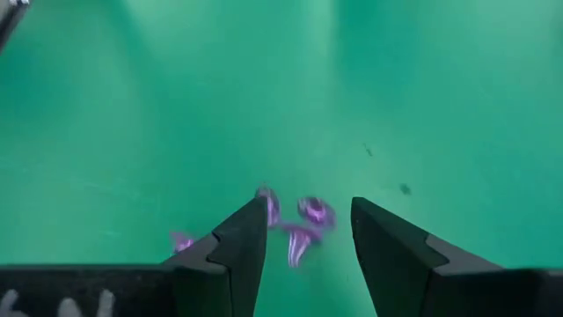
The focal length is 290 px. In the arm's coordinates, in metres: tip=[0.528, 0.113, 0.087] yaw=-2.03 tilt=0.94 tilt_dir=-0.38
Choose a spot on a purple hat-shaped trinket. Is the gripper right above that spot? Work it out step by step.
Purple hat-shaped trinket: pixel (315, 210)
Spot straight below the gripper: (312, 250)
Offset right in the picture ≈ 0.002 m
Offset up in the picture ≈ 0.022 m
Picture right, in the arm's axes = (cos(yaw), sin(yaw)) = (cos(-2.03), sin(-2.03)) = (-0.443, -0.896)
Picture up, in the arm's axes = (-sin(yaw), cos(yaw)) = (0.896, -0.443)
Move = offset right * picture right + offset up * picture up = 0.002 * (-0.443, -0.896) + 0.022 * (0.896, -0.443) = (0.019, -0.012) m
Target = tip + move = (0.528, 0.113) + (0.019, -0.012) = (0.547, 0.101) m
Distance to move = sqrt(0.019^2 + (-0.012)^2) = 0.022 m
Lined up (within 0.02 m)? 0.022 >= 0.02, so no
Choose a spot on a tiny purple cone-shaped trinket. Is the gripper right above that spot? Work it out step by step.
Tiny purple cone-shaped trinket: pixel (265, 190)
Spot straight below the gripper: (312, 250)
Offset right in the picture ≈ -0.026 m
Offset up in the picture ≈ 0.035 m
Picture right, in the arm's axes = (cos(yaw), sin(yaw)) = (cos(-2.03), sin(-2.03)) = (-0.443, -0.896)
Picture up, in the arm's axes = (-sin(yaw), cos(yaw)) = (0.896, -0.443)
Move = offset right * picture right + offset up * picture up = -0.026 * (-0.443, -0.896) + 0.035 * (0.896, -0.443) = (0.043, 0.008) m
Target = tip + move = (0.528, 0.113) + (0.043, 0.008) = (0.571, 0.121) m
Distance to move = sqrt(0.043^2 + 0.008^2) = 0.044 m
Lined up (within 0.02 m)? 0.044 >= 0.02, so no
